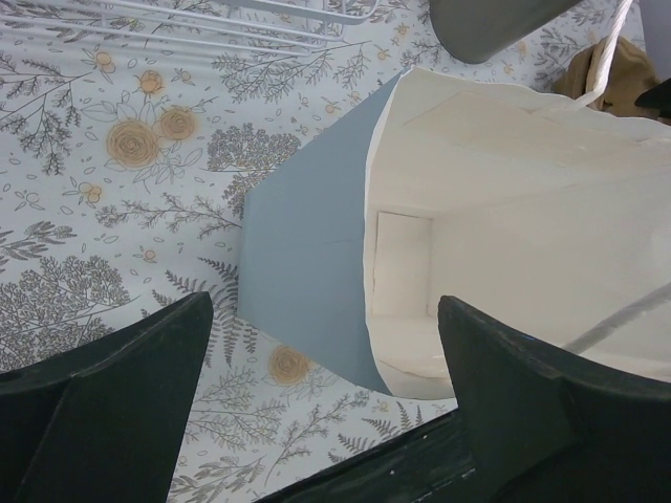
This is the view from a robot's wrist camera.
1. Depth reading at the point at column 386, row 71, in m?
0.435
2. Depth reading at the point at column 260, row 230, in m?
0.297
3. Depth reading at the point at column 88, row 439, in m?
0.074
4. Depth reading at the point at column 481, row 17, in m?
0.411
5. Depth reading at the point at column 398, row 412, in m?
0.437
